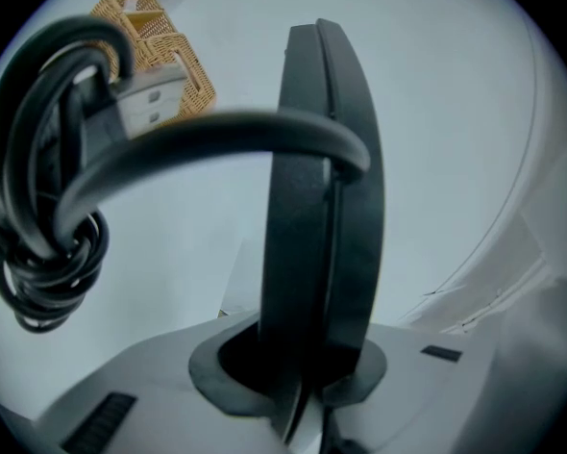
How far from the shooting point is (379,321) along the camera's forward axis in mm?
1536

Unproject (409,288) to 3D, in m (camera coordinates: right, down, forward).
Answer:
(0.946, 0.446, 0.824)

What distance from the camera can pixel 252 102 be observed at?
0.291 m

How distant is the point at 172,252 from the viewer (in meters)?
0.239

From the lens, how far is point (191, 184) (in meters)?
0.317

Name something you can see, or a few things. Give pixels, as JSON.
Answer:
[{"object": "keyboard", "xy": [321, 180]}]

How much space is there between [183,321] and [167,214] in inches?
8.32

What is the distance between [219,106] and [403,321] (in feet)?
9.542

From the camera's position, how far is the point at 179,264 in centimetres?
24.8

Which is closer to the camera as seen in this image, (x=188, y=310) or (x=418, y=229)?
(x=188, y=310)

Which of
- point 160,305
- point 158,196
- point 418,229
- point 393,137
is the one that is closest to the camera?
point 160,305

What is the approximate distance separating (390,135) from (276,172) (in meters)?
0.413

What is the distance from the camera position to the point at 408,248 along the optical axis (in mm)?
549

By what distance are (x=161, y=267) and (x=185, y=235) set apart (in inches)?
3.61

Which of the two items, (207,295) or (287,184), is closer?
(287,184)

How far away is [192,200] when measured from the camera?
316mm

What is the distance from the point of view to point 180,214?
0.275m

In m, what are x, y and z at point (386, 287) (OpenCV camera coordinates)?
(0.706, 0.404, 0.817)
